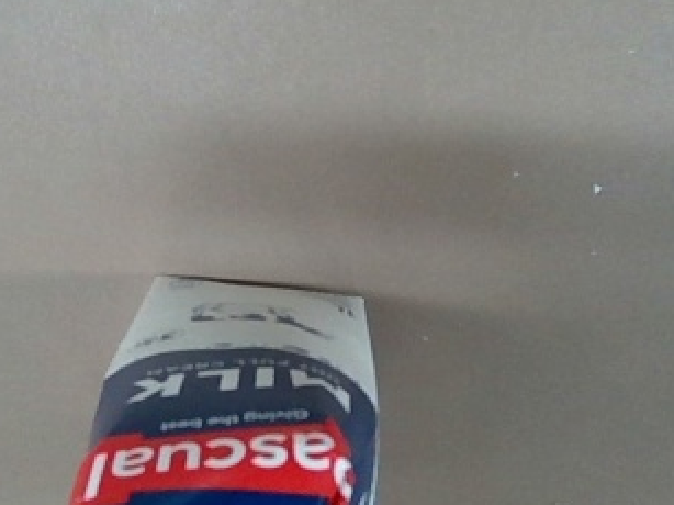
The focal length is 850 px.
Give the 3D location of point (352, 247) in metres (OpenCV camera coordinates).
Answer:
(0.005, -0.002, 0.303)

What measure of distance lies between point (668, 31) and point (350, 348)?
0.153 metres

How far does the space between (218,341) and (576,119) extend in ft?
0.508

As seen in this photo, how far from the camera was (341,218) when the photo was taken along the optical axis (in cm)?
30.0

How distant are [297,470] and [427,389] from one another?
0.570ft

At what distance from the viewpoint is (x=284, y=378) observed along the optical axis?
186mm

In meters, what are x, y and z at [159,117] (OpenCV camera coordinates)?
(-0.061, -0.046, 0.290)

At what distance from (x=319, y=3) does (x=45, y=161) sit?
108 millimetres

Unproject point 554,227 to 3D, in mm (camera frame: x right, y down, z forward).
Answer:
(74, -8, 305)

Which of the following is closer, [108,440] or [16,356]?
[108,440]

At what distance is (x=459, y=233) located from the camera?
0.997 feet

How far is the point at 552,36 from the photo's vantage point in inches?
11.51

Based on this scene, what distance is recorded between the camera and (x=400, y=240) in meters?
0.303

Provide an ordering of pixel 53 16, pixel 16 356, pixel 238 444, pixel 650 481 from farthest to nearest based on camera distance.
pixel 650 481
pixel 16 356
pixel 53 16
pixel 238 444

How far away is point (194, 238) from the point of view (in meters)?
0.299

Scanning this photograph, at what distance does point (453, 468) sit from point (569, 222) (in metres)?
0.100

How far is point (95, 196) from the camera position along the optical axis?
0.294 meters

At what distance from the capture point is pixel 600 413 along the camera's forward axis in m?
0.320

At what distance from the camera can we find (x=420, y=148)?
297mm

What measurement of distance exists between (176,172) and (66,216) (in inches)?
1.67

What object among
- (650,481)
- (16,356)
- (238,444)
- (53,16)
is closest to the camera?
(238,444)

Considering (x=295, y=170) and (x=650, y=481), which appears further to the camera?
(x=650, y=481)
